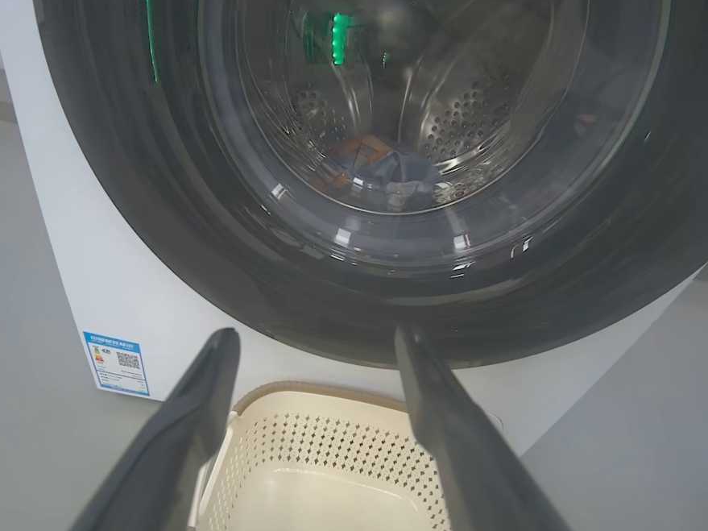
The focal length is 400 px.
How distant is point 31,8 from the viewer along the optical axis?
23.4cm

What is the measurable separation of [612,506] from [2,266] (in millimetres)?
997

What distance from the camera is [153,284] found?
37.5 centimetres

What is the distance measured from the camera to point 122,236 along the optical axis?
34.2 cm

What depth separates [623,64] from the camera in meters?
0.251

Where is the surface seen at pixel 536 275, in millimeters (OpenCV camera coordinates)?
(143, 8, 315)

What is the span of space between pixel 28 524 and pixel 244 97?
474 mm

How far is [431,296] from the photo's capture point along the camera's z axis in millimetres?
336

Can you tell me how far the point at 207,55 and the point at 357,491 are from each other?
1.643ft

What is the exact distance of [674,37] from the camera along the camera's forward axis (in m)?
0.229

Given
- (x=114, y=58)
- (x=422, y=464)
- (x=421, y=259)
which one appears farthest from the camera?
(x=422, y=464)

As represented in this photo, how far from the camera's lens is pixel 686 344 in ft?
3.060

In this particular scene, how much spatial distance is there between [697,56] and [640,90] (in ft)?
0.104

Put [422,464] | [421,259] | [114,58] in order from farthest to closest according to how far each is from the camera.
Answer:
[422,464] → [421,259] → [114,58]

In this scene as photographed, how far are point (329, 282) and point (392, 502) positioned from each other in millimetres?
332

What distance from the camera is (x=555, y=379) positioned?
0.441 meters

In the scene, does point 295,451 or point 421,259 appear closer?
point 421,259

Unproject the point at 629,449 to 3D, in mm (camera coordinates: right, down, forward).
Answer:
(439, 294, 636)

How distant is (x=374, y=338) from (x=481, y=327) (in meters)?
0.090

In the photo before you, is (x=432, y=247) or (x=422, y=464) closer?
(x=432, y=247)

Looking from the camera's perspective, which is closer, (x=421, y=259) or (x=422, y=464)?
(x=421, y=259)

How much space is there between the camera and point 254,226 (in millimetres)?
314

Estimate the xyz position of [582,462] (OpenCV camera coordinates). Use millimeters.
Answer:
(341, 294, 595)
